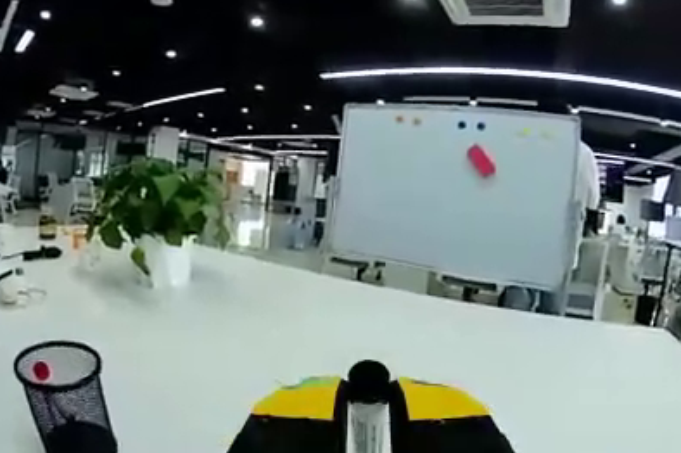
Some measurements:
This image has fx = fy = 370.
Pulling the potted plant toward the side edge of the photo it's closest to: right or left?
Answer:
Left.
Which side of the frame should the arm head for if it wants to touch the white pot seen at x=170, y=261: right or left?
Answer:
Left.
